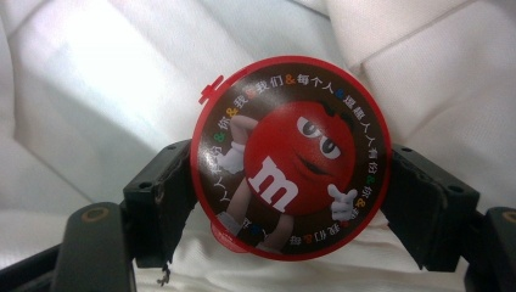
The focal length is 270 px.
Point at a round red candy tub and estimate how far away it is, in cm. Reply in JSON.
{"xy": [290, 157], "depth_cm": 8.3}
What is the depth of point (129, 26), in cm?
14.5
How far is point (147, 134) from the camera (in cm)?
14.7
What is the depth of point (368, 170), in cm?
8.5
